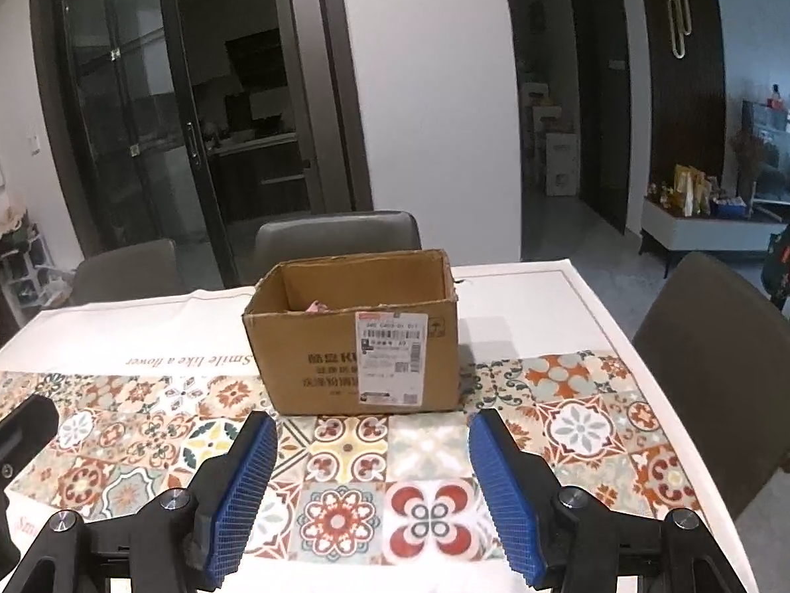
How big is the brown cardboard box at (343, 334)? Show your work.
Physical size ≈ 22.8 cm
Edges: (248, 340), (457, 329)
Size in pixels = √((457 − 248)² + (340 − 329)²) = 209 px
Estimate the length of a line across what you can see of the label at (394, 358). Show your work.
Physical size ≈ 7.3 cm
Edges: (357, 357), (425, 360)
Size in pixels = √((425 − 357)² + (360 − 357)²) = 68 px
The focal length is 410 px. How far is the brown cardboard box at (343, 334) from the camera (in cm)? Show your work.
Depth = focal length × physical size ÷ size in pixels = 410 × 22.8 ÷ 209 = 44.7 cm
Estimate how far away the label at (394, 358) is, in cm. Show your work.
Depth = focal length × physical size ÷ size in pixels = 410 × 7.3 ÷ 68 = 44.0 cm
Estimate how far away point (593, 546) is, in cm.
6.2
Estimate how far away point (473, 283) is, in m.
0.738
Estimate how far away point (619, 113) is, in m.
2.279
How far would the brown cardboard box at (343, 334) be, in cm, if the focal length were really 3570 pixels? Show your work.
Depth = focal length × physical size ÷ size in pixels = 3570 × 22.8 ÷ 209 = 389.5 cm
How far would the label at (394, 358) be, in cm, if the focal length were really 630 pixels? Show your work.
Depth = focal length × physical size ÷ size in pixels = 630 × 7.3 ÷ 68 = 67.6 cm
